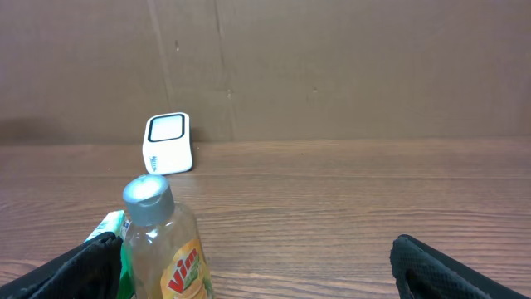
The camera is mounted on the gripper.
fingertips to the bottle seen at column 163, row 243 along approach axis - 7 centimeters
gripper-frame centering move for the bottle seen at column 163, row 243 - left by 7 centimeters, then down by 7 centimeters
